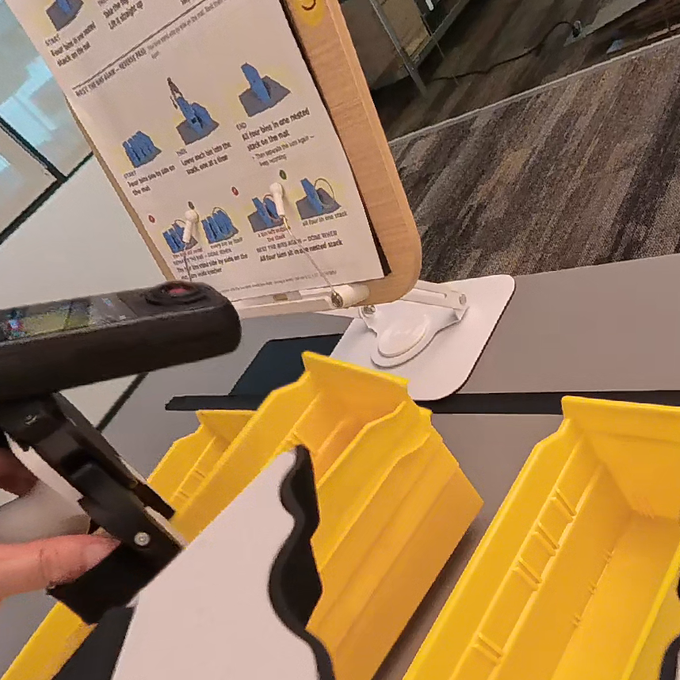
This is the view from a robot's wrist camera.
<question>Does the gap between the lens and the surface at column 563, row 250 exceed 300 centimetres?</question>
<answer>no</answer>
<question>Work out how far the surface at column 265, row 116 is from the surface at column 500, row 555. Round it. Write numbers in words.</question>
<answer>thirty-five centimetres</answer>
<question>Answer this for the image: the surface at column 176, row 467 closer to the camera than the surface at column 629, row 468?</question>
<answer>no</answer>
